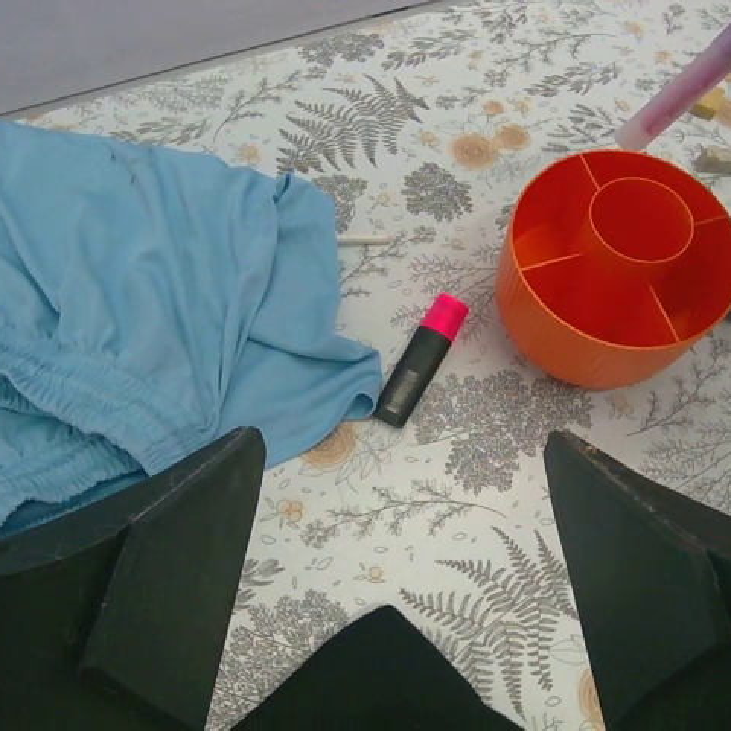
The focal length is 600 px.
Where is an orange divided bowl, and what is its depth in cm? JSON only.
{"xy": [622, 262], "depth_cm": 34.9}
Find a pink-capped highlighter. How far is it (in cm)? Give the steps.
Location: (428, 346)
Edge pixels: (385, 421), (455, 299)
Size in the image = sqrt((455 - 385)^2 + (421 - 299)^2) = 141 px
True size ≈ 10.4 cm
Distance from the camera = focal length * true size / size in the image = 600 * 10.4 / 141 = 44.3 cm
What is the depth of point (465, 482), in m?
0.40
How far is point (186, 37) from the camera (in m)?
0.54
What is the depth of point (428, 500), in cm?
39.4
